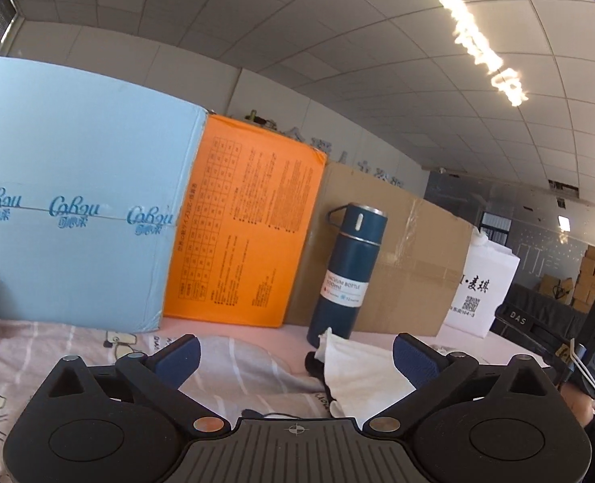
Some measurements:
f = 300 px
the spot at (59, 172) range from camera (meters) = 0.21
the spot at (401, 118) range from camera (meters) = 3.86
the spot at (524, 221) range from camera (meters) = 4.73
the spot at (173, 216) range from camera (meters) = 0.31
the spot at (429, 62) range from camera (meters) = 2.25
